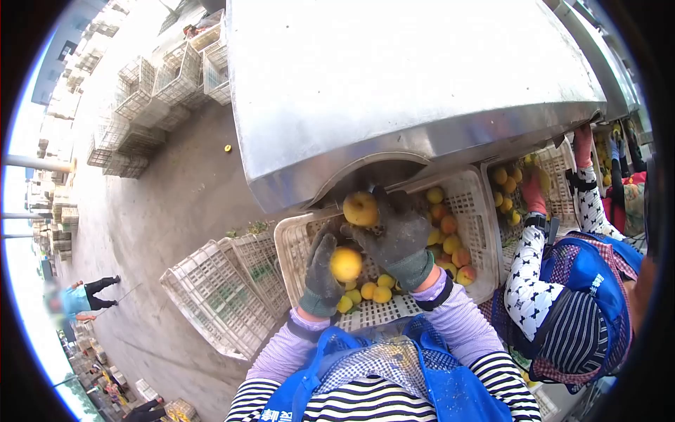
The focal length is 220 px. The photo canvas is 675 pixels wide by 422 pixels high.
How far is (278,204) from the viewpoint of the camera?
216 millimetres

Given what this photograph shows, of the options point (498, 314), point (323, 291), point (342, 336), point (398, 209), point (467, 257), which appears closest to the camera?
point (398, 209)

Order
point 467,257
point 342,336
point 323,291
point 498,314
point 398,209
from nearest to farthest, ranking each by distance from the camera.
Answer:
point 398,209 → point 323,291 → point 342,336 → point 498,314 → point 467,257

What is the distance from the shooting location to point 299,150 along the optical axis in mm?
189

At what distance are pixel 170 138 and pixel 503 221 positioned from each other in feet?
8.909

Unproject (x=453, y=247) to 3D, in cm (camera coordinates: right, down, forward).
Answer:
(38.6, 12.3, 60.4)

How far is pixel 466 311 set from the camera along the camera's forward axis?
0.888ft

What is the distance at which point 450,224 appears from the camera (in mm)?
618

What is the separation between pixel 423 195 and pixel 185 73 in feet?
6.128

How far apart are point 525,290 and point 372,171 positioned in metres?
0.401

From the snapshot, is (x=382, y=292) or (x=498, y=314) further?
(x=382, y=292)

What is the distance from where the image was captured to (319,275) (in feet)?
1.013

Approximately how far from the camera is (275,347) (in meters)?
0.313

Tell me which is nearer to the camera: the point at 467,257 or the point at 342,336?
the point at 342,336

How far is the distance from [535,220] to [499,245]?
0.123 metres

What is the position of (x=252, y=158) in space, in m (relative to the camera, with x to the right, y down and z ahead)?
(-0.077, -0.049, 0.195)

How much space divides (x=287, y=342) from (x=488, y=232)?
520 mm

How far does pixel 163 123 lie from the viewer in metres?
1.524

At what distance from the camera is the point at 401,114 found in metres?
0.178

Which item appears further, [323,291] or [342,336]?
[342,336]

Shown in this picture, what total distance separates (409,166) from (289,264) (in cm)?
34.2

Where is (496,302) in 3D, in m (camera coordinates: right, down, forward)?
(0.444, 0.252, 0.415)

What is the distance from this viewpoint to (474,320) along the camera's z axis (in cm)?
26.3
